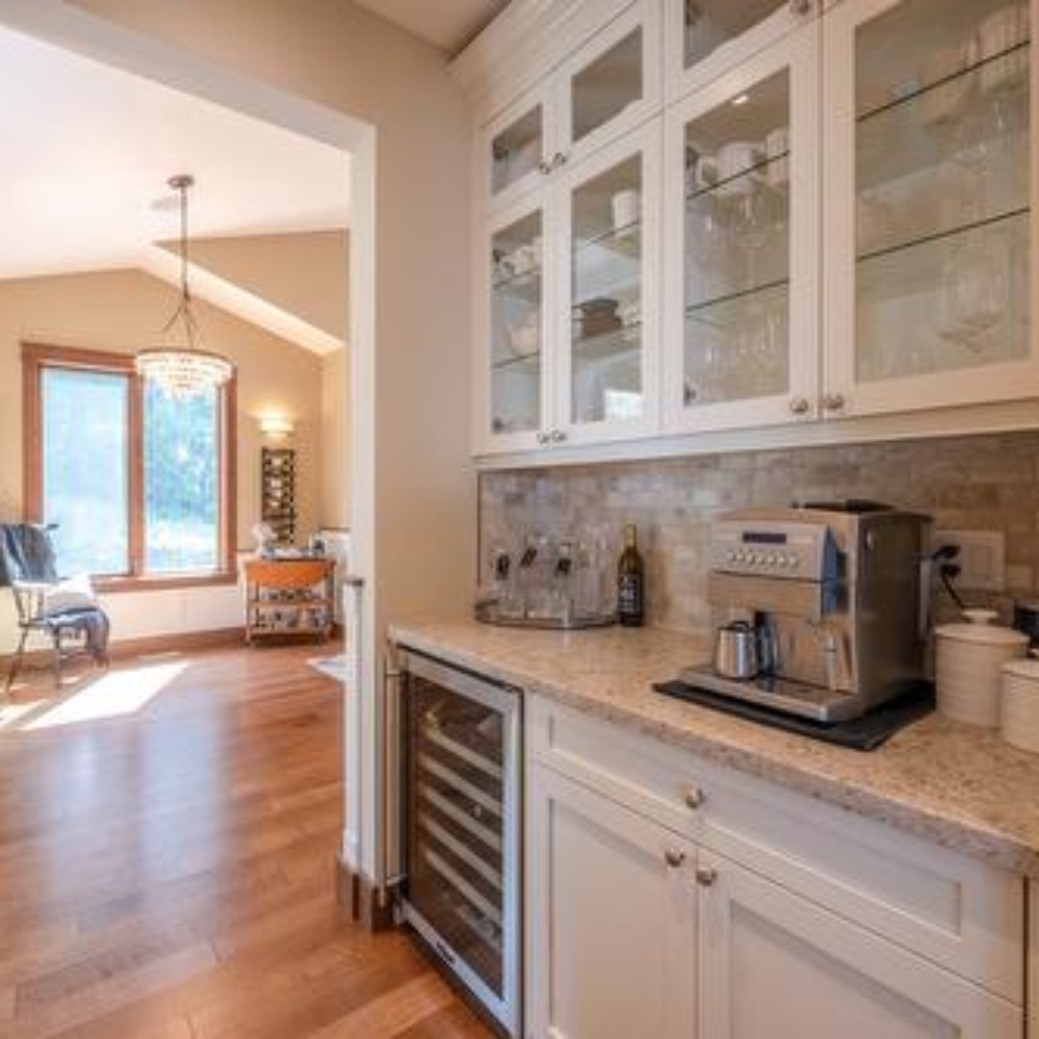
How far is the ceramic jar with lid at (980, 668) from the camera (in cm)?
114.8
